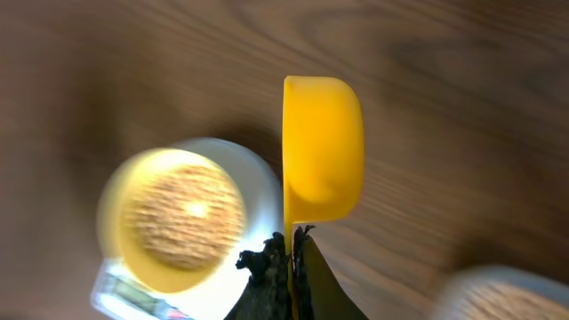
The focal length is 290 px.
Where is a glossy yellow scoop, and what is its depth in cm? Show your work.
Location: (323, 125)
Edges: (323, 77), (323, 220)
Apparent size = 220 - 77 = 143 px
Real size ≈ 5.4 cm
Depth = focal length × real size / apparent size = 290 × 5.4 / 143 = 11.0 cm
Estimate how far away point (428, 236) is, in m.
0.288
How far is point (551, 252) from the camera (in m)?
0.273
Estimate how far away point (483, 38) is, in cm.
29.9
